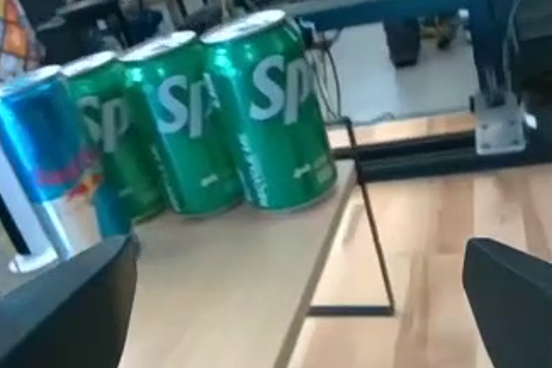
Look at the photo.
From the camera's view, which side of the green soda can located at 259,72 faces away from the blue can located at 33,111, left or right, so a sideways reach there won't hit the blue can located at 33,111?
Options: left | right
right
To bring the green soda can located at 259,72 horizontally closer to the blue can located at 33,111, is moving it rightward in the image the wrong way?
Options: yes | no
yes
